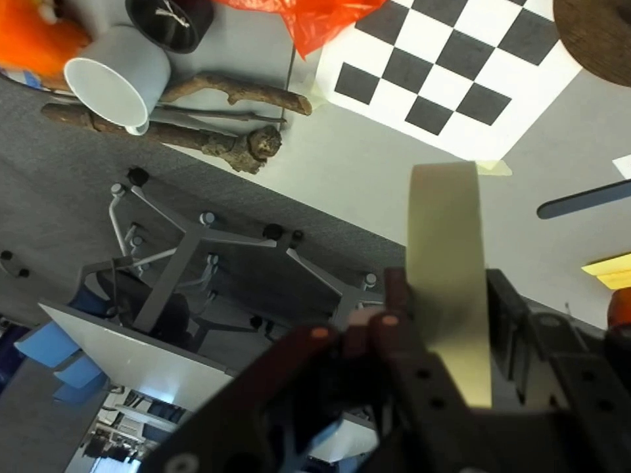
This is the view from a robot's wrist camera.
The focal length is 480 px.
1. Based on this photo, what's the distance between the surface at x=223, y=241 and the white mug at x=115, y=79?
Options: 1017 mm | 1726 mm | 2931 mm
1726 mm
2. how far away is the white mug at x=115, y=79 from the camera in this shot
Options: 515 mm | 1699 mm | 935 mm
515 mm
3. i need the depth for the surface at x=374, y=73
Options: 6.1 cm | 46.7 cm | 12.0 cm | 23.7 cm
46.7 cm
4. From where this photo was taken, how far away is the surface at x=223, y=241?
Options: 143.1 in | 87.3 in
87.3 in
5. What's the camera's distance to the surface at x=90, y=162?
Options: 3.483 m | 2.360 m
2.360 m
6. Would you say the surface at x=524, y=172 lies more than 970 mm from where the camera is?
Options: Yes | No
No
